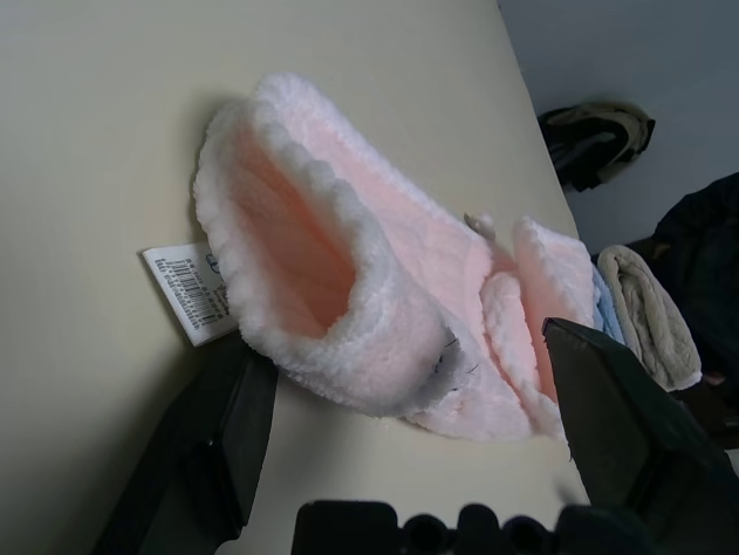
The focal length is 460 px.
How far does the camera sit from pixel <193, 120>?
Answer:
Close to 13.0cm.
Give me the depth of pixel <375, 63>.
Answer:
26.9cm from the camera.
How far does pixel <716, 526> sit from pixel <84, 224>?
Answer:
I'd say 12.2cm.
